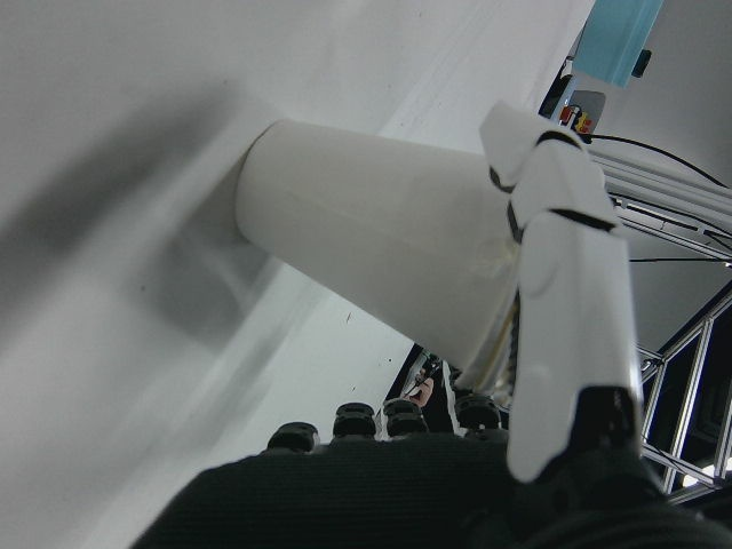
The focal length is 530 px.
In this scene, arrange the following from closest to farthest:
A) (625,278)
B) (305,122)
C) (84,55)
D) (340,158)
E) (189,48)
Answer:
(625,278) → (84,55) → (189,48) → (340,158) → (305,122)

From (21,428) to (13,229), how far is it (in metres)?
0.06

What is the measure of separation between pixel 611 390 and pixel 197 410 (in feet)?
0.66

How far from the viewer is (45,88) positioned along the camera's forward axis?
0.12 m

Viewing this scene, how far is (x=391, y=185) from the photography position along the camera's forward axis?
14.9cm

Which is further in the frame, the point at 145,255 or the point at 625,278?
the point at 145,255

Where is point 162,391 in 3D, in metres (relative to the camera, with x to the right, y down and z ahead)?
(-0.080, 0.044, 0.207)

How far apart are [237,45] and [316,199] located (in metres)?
0.05

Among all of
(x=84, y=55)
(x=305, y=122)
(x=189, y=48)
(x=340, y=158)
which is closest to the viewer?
(x=84, y=55)

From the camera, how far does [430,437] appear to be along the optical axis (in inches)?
4.17

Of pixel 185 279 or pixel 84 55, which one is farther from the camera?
pixel 185 279

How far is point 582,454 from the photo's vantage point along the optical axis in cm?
7.5

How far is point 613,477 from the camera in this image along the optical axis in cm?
7.2

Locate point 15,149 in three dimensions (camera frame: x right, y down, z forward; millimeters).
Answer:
(-78, -29, 117)

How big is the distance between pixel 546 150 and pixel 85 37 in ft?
0.34

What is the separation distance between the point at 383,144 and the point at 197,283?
0.09 metres

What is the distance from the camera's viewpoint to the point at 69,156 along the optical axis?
5.10 inches

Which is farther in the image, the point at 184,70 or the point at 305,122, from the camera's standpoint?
the point at 305,122

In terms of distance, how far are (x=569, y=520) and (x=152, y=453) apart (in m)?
0.19

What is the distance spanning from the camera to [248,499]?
0.295 feet

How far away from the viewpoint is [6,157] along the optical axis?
11.6 centimetres

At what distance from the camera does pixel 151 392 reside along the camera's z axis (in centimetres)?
20.0

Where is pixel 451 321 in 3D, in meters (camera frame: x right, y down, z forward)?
(0.023, 0.012, 0.145)
